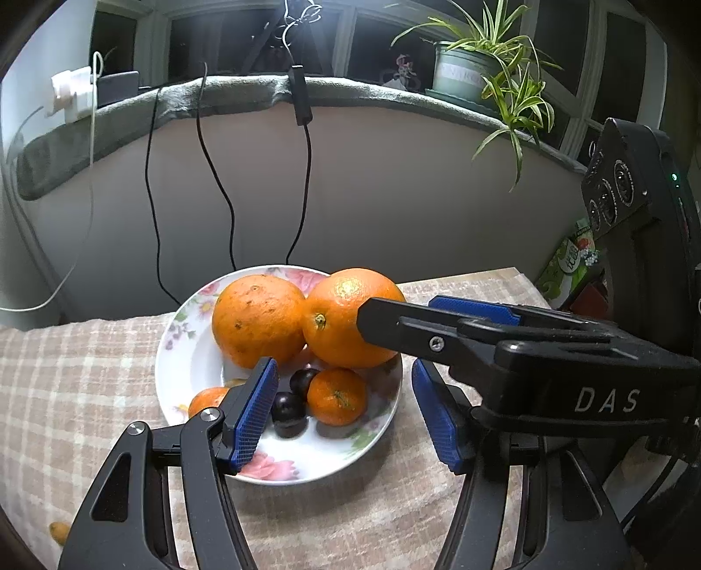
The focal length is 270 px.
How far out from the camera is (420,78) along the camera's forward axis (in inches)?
29.37

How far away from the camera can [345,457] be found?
13.3cm

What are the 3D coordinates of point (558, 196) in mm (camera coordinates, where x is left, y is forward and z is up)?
(-477, 434, 213)

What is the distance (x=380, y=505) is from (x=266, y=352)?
12.9cm

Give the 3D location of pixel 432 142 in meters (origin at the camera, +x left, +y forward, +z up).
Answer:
(-0.117, 0.308, 0.199)

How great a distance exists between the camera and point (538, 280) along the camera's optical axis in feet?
2.10

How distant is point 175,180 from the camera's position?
25.3cm

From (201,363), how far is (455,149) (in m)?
0.40

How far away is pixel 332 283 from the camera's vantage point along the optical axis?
0.15 m

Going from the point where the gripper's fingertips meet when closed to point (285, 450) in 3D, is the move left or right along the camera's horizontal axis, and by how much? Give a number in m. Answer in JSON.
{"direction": "left", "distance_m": 0.037}

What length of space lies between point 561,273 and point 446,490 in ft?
2.29

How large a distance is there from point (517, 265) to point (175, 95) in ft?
2.40

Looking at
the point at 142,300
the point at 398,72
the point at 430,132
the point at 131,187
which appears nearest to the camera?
the point at 131,187

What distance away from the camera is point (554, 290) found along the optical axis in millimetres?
586

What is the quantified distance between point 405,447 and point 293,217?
11.55 inches

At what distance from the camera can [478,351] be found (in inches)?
2.44

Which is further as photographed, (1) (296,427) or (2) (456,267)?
(2) (456,267)

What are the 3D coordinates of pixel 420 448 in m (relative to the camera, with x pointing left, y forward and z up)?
(-0.055, 0.168, -0.115)

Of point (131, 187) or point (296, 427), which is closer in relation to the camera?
point (296, 427)

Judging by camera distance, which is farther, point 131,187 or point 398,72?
point 398,72

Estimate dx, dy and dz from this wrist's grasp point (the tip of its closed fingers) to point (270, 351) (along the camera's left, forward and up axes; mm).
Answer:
(46, 31, -2)

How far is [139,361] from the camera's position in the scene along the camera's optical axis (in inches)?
6.99

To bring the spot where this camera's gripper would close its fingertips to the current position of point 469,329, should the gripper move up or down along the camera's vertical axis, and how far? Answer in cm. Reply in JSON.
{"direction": "up", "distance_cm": 2.4}

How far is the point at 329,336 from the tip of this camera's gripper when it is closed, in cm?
1.7

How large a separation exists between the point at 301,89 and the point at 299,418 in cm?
29.2

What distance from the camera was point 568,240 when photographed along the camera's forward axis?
53.0cm

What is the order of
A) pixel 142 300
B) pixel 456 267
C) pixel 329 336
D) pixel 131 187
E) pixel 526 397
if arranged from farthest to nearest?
pixel 456 267 > pixel 142 300 > pixel 131 187 > pixel 329 336 > pixel 526 397
